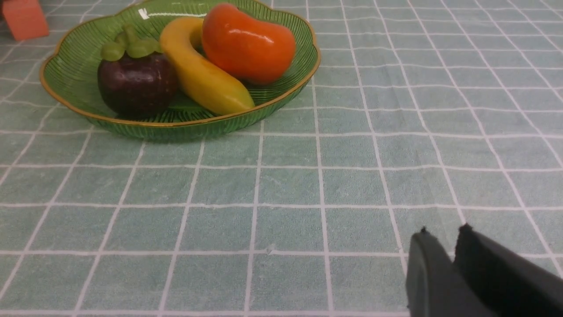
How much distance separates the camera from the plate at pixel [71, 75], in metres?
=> 0.361
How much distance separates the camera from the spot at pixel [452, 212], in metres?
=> 0.281
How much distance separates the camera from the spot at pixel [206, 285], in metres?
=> 0.238
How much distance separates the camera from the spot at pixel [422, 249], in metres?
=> 0.098
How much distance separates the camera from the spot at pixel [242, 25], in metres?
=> 0.348
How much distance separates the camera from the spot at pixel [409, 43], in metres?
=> 0.477
